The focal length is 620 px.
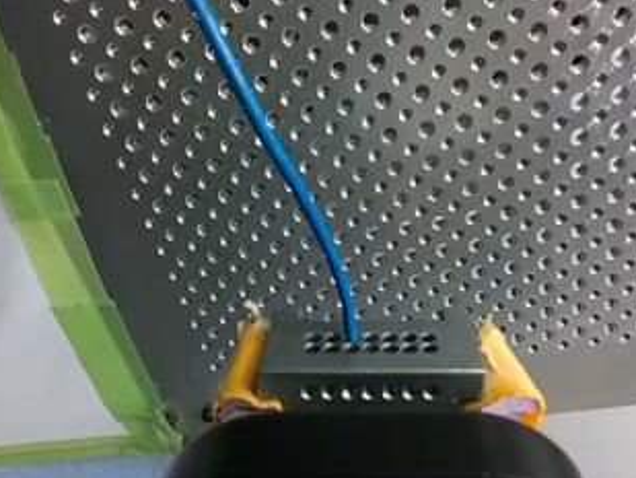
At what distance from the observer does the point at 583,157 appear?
33.6 cm

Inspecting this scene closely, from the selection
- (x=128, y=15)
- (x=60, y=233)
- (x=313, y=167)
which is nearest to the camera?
(x=128, y=15)

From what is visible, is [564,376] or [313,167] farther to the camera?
[564,376]

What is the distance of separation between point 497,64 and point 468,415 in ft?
0.879

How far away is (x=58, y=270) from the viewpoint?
1.337 feet

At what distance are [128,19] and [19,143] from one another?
10.0 centimetres

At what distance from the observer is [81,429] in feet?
1.646

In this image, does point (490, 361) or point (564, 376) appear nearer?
point (490, 361)

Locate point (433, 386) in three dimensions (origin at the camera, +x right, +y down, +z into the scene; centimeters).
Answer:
(2.0, 2.6, 10.8)

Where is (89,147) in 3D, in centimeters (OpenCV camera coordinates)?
(-12.7, -5.1, 35.9)

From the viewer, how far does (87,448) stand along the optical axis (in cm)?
51.9

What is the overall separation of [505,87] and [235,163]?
0.501 feet

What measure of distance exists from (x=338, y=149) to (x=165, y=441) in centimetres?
29.0

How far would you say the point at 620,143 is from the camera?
330mm

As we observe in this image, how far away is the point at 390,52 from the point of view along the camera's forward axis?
1.035 ft

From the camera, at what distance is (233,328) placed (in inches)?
16.66

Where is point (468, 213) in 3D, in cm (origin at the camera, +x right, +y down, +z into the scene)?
(8.9, -1.5, 36.2)

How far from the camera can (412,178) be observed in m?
0.355

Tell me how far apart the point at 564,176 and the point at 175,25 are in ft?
0.730

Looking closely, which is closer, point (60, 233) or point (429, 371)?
point (429, 371)

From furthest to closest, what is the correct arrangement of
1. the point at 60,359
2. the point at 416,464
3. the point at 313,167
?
the point at 60,359 → the point at 313,167 → the point at 416,464

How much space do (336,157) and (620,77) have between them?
154 mm

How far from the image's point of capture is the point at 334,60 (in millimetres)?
320
